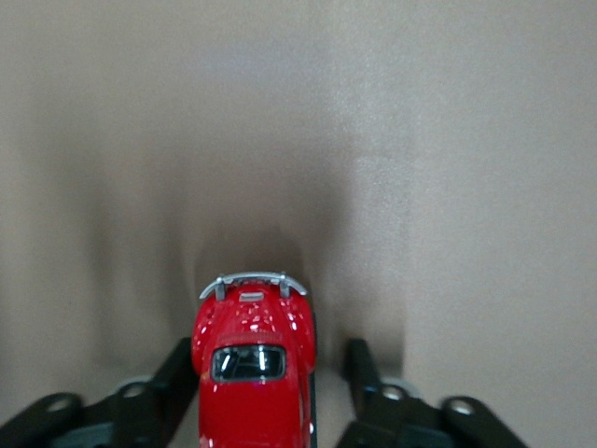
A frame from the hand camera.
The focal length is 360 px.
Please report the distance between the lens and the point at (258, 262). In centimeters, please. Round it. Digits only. 14
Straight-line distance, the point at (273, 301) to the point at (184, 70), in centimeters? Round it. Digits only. 9
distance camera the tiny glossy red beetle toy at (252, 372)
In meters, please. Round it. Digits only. 0.11
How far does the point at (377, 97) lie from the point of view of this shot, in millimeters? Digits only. 137
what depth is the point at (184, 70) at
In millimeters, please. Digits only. 135
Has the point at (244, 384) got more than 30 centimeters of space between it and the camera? No.
